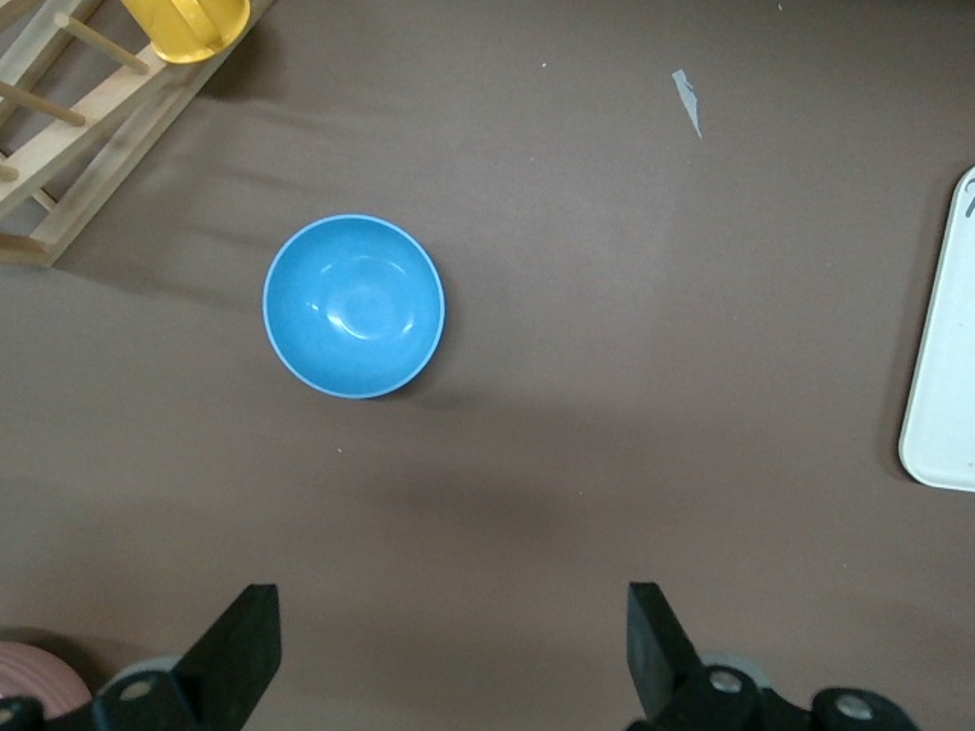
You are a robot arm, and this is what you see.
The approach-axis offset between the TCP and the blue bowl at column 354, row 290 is 31.7 cm.
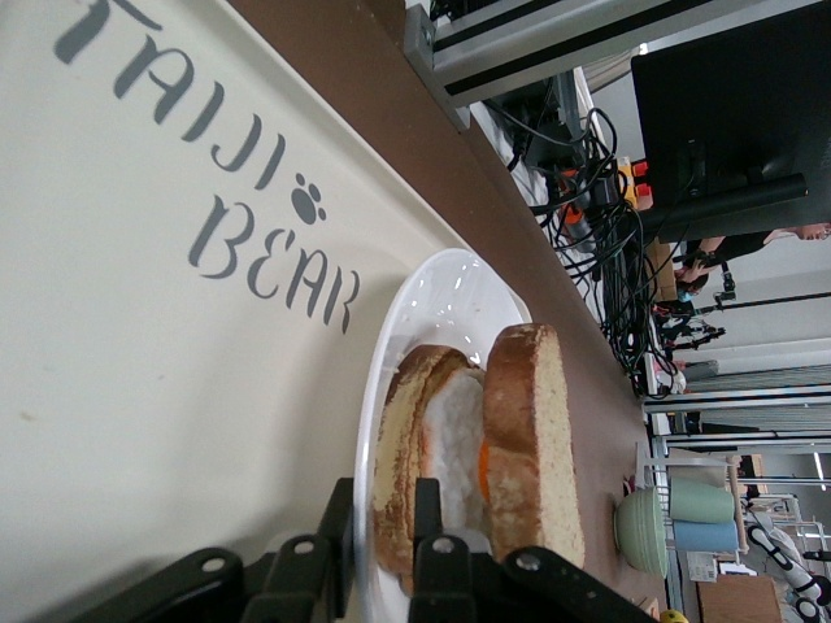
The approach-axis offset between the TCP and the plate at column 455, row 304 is 10.5 cm.
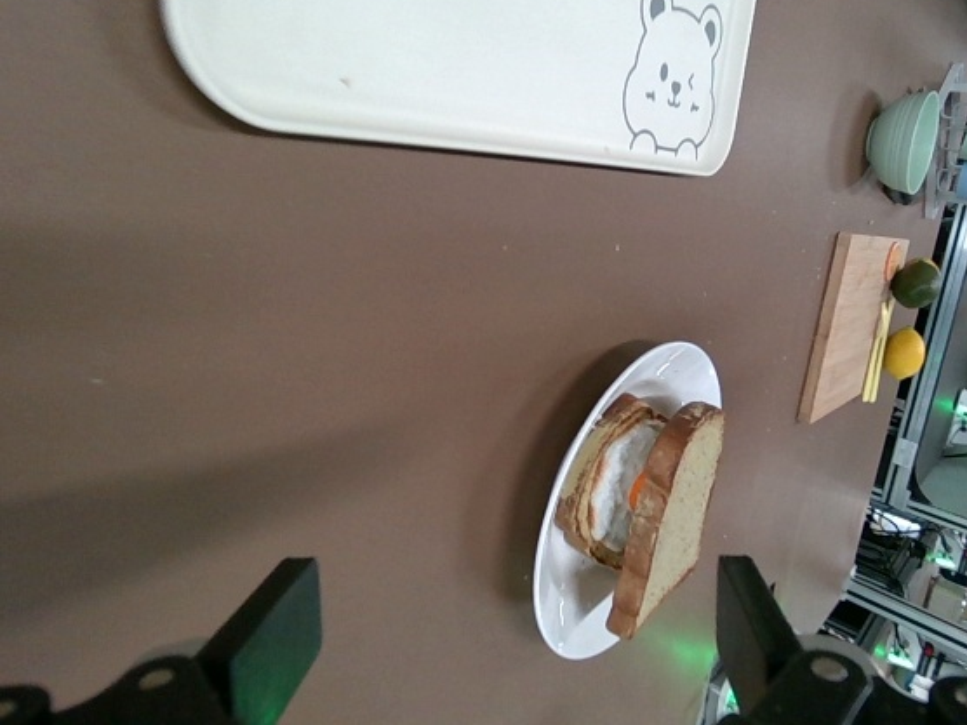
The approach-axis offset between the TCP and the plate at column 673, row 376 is 30.9 cm.
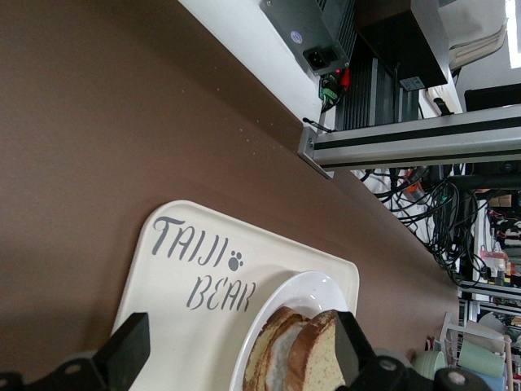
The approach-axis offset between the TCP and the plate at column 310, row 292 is 22.1 cm.
